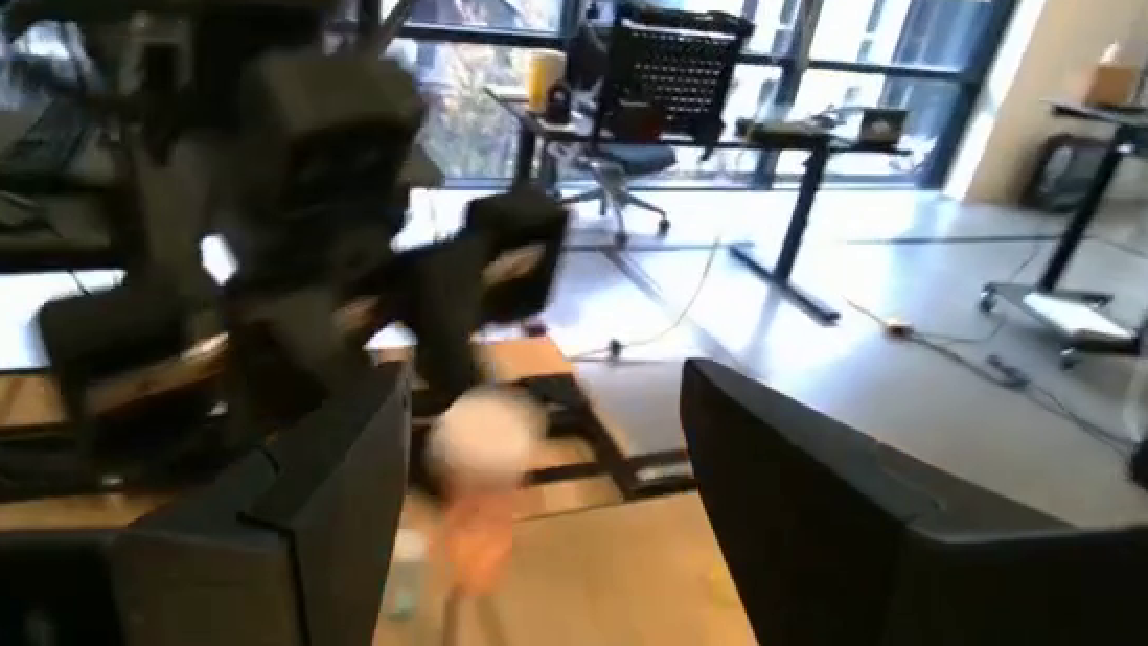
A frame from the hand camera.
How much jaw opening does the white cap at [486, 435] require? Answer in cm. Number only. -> 2.8
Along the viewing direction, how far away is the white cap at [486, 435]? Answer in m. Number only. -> 0.178
